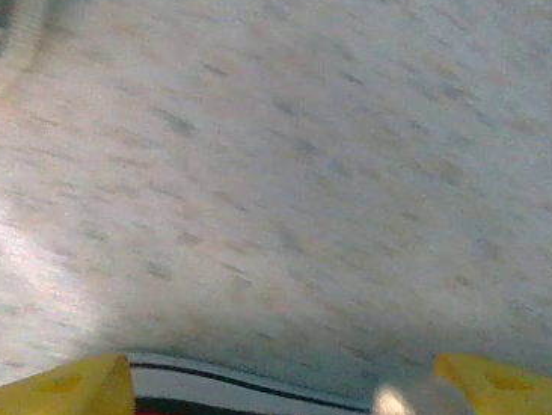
between pixel (112, 349) and pixel (466, 393) which is further from camera
pixel (112, 349)
So how far is pixel (466, 393) from pixel (112, 349) in cm? A rough figure will do.
11
what is distance of pixel (306, 139) to the camera
Answer in cm. A rough figure will do.
15
How far back from the lens is pixel (404, 334) in cm? A rough figure will do.
16
How far does the camera sit from pixel (147, 337) in cm? A rough figure will do.
16
Measure the straight-line distance from pixel (404, 334) to pixel (306, 139). Answer in cm. A rough figure will do.
6
What's the camera's distance to pixel (518, 46) in cm? A rough figure will do.
14
How far back from the lens is pixel (448, 222) in cm? A rough figure will do.
15
